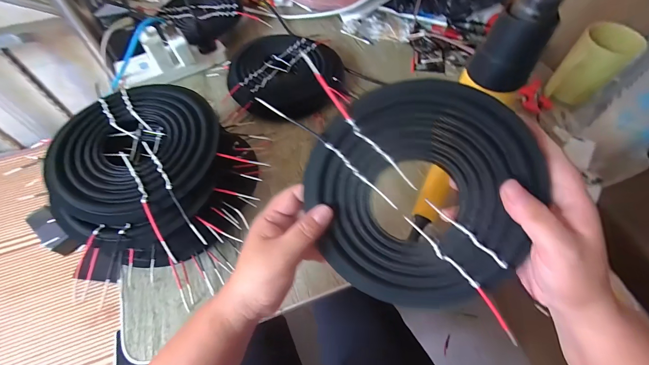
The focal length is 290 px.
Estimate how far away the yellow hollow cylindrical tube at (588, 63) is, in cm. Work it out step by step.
Opposite edges: (550, 98), (629, 27)
Physical span ≈ 17.7 cm
Apparent span = √((629 − 550)² + (98 − 27)²) = 106 px
Depth = focal length × physical span / apparent span = 290 × 17.7 / 106 = 48.4 cm
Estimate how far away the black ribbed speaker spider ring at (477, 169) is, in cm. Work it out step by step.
Opposite edges: (304, 196), (551, 196)
Physical span ≈ 20.0 cm
Apparent span = 551 − 304 = 247 px
Depth = focal length × physical span / apparent span = 290 × 20.0 / 247 = 23.5 cm
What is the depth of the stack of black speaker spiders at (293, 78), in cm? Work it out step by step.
Opposite edges: (226, 77), (344, 77)
Physical span ≈ 21.6 cm
Apparent span = 344 − 226 = 118 px
Depth = focal length × physical span / apparent span = 290 × 21.6 / 118 = 53.1 cm
